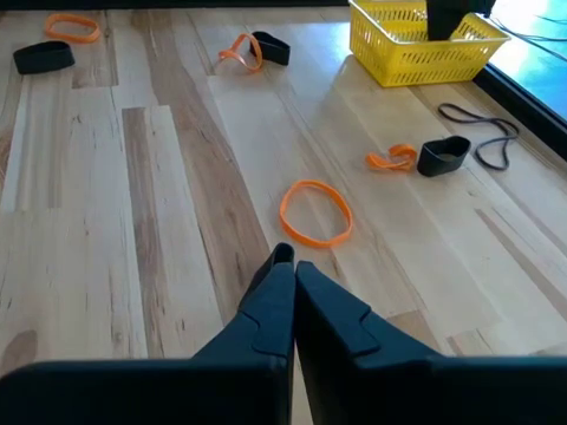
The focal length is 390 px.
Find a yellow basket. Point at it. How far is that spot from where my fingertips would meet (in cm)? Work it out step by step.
Where the fingertips would meet: pixel (299, 278), depth: about 10.9 cm
Yellow basket: pixel (408, 60), depth: about 40.1 cm
Forward = object depth - fingertip depth = 40.1 - 10.9 = 29.2 cm
Right of the fingertips: about 14.3 cm
Down from the fingertips: about -17.9 cm
Straight-line distance = sqrt(forward^2 + right^2 + down^2) = sqrt(29.2^2 + 14.3^2 + (-17.9)^2) = 37.1 cm
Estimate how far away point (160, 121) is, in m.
0.346
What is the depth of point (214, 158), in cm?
32.1
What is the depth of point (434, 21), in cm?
41.0
